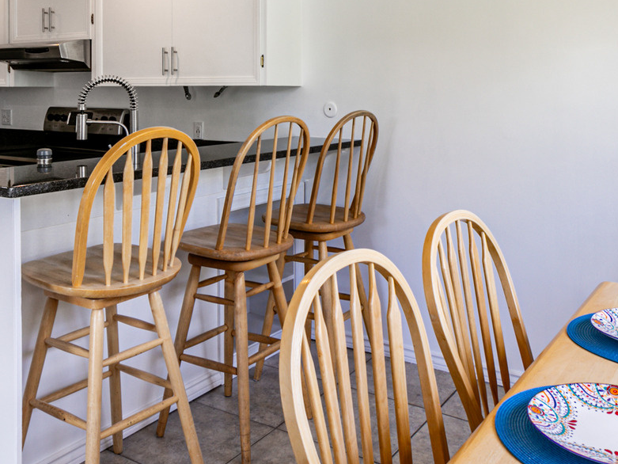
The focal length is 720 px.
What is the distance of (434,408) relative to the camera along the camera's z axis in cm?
127

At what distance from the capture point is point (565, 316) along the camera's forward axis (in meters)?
2.99

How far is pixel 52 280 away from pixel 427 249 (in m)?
1.06

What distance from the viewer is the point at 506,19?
2.91m

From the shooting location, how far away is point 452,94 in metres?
3.09

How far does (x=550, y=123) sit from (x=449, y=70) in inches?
19.1

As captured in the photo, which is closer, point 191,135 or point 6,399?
point 6,399

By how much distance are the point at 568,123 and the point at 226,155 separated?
135 cm

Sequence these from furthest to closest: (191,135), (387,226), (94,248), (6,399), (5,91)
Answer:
1. (5,91)
2. (191,135)
3. (387,226)
4. (94,248)
5. (6,399)

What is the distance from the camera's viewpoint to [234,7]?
332 cm

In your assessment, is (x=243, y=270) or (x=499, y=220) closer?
(x=243, y=270)

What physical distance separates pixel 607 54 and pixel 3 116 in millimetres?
3953

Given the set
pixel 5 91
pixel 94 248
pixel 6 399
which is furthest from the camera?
pixel 5 91

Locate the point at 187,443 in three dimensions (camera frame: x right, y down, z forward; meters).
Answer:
(-0.36, 0.62, 2.20)

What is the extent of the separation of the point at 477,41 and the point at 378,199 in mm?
838

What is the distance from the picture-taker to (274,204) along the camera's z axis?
9.96 feet

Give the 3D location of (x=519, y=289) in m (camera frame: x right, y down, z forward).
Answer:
(0.88, 0.23, 3.05)

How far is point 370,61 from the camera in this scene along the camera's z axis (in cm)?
329

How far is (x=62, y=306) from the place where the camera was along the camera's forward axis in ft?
7.51

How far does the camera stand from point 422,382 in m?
1.20

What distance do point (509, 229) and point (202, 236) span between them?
130 centimetres

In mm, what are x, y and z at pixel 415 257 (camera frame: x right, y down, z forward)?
(483, 112, 3320)
